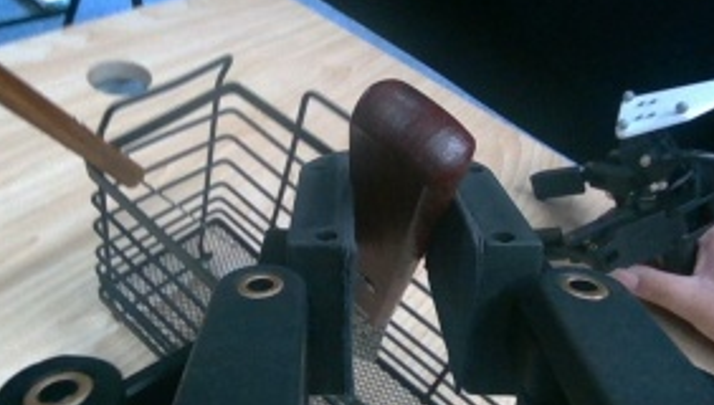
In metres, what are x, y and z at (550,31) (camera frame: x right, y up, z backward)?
(0.427, 0.378, -1.211)

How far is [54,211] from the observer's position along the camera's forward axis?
337 millimetres

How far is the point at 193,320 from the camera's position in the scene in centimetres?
30.8

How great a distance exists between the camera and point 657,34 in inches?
42.17

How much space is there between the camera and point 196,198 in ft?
1.22

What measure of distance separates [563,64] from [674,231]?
0.95 meters

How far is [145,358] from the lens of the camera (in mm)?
287

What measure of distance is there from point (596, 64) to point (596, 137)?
163mm

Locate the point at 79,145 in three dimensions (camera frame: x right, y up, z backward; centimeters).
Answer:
(-9.7, 2.0, -18.8)

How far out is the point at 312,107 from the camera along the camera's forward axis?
0.48 metres

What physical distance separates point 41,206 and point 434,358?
0.26 m

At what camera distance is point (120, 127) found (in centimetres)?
40.4

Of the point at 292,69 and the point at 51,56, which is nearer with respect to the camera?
the point at 51,56

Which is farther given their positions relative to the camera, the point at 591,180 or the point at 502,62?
the point at 502,62

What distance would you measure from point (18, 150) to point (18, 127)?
25 mm

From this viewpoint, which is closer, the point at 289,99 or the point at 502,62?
the point at 289,99

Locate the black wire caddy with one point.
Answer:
(186, 211)

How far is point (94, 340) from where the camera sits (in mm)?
286
